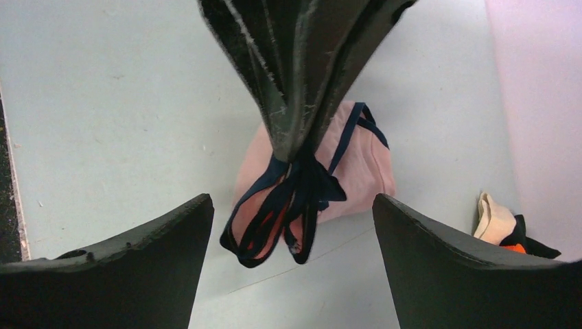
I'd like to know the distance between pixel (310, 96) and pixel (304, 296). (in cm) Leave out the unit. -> 18.2
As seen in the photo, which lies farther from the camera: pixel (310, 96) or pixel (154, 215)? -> pixel (154, 215)
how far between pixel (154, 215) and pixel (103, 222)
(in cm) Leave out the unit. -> 2.6
